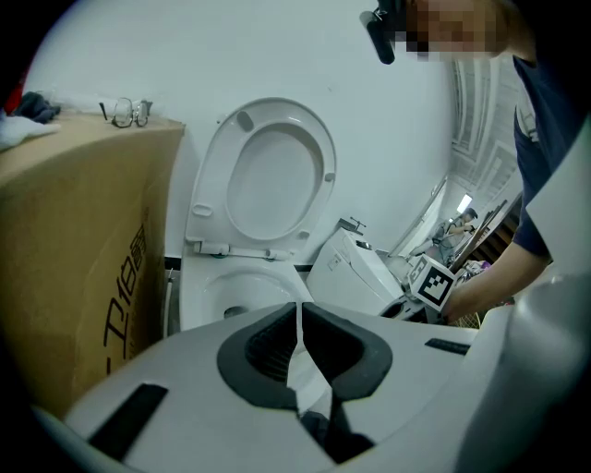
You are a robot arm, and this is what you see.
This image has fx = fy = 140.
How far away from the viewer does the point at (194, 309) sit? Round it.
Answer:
around 22 centimetres
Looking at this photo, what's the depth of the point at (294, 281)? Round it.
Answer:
around 45 centimetres
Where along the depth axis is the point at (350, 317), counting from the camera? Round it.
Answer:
around 8 centimetres
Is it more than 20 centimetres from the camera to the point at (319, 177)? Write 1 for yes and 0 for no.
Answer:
1
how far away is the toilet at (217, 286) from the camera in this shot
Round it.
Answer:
around 36 centimetres
